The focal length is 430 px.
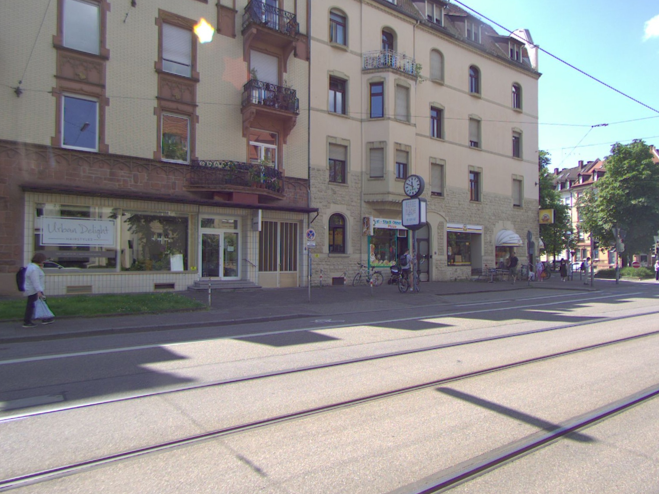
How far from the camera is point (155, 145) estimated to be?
1672cm

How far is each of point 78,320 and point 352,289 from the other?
1117 centimetres

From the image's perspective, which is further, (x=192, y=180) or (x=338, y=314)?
(x=192, y=180)

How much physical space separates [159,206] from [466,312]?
1203 centimetres

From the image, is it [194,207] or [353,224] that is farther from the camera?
[353,224]

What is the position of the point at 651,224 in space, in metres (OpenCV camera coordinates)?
(31.52, -2.07, 42.66)

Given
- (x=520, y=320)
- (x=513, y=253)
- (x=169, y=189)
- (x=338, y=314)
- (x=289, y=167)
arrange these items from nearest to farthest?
(x=520, y=320) → (x=338, y=314) → (x=169, y=189) → (x=289, y=167) → (x=513, y=253)

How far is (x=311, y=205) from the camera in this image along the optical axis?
788 inches

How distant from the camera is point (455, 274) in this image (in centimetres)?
2746

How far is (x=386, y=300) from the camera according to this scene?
16.1 meters

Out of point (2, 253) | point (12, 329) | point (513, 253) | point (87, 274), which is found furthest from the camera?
point (513, 253)

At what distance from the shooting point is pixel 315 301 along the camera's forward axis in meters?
14.6

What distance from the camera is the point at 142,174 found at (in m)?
16.4

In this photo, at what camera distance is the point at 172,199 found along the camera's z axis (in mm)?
16752

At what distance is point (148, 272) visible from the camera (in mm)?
16504

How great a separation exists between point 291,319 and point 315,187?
11027 millimetres

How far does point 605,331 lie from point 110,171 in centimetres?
1609

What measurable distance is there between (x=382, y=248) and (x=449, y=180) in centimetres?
736

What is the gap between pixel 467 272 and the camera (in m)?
28.2

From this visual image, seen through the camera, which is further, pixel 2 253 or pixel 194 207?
pixel 194 207

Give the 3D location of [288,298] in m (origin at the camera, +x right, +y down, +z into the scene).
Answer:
(-1.49, 1.77, 15.27)

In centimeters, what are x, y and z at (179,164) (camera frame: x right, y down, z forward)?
(-614, -322, 1720)

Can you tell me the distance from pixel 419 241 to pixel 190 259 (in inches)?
570
